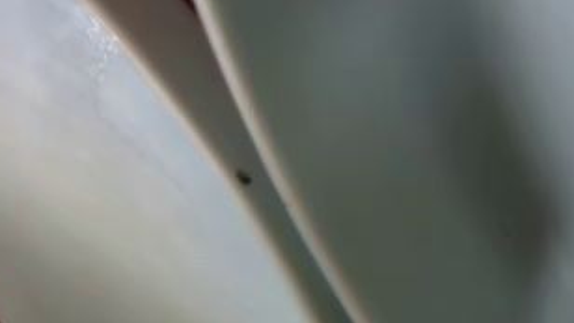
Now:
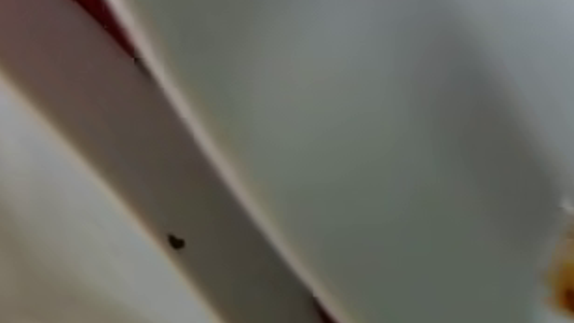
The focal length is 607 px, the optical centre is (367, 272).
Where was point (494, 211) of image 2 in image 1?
out of view
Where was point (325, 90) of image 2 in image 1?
[423, 228]
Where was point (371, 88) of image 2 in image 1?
[461, 229]
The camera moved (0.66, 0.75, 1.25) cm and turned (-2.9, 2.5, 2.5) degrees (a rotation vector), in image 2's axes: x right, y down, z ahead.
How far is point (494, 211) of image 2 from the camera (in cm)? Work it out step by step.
Match in image 1: out of view, so can't triangulate
Estimated depth ≈ 5.6 cm
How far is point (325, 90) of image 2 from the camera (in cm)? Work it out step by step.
Match in image 1: (423, 228)
Lens distortion: small
With the camera's turn undone = (423, 228) rotated by (2.9, -2.5, -2.5) degrees = (394, 195)
Parallax in y = 195 − 90 = 105 px
Pixels from centre = 195 − 272 = -77 px
Depth = (focal length × move down − pixels from centre × move ahead) / parallax = (607 × 0.75 − (-77) × 1.25) / 105 = (455.25 − (-96.25)) / 105 = 551.5 / 105 = 5.3 cm
